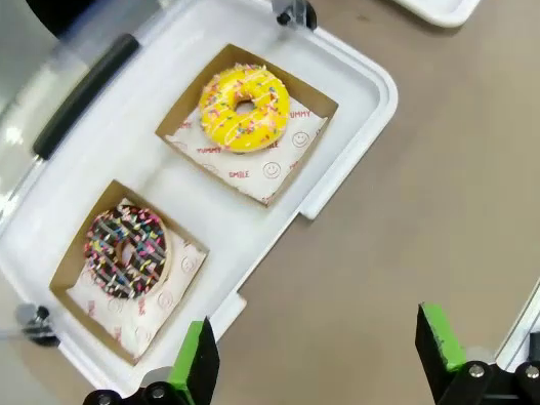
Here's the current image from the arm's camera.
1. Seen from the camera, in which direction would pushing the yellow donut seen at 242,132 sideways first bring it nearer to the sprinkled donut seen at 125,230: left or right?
Left.
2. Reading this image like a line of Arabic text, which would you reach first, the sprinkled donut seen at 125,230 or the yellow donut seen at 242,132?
The yellow donut.
